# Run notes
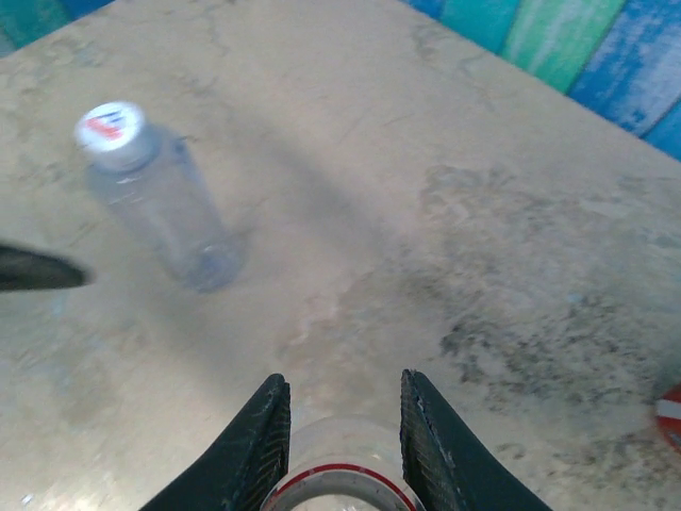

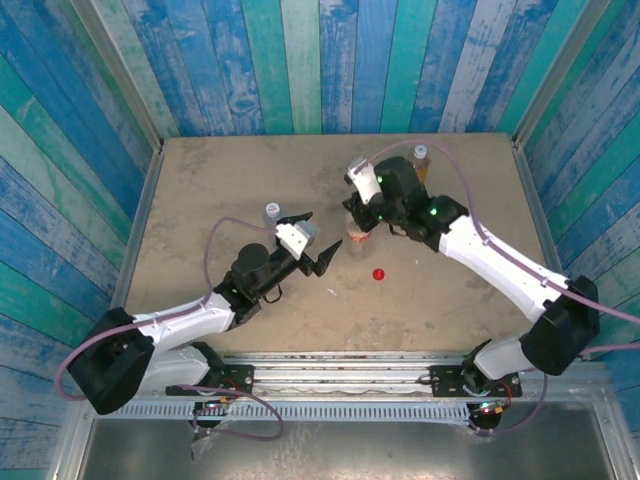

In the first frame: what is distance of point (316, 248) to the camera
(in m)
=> The camera is 0.378 m from point (316, 248).
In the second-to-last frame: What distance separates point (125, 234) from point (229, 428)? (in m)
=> Estimated: 0.366 m.
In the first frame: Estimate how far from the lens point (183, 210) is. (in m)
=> 0.255 m from the camera.
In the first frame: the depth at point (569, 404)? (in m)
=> 0.320 m, roughly.
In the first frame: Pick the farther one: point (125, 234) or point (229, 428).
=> It would be point (125, 234).
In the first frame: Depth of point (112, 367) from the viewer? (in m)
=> Around 0.329 m.
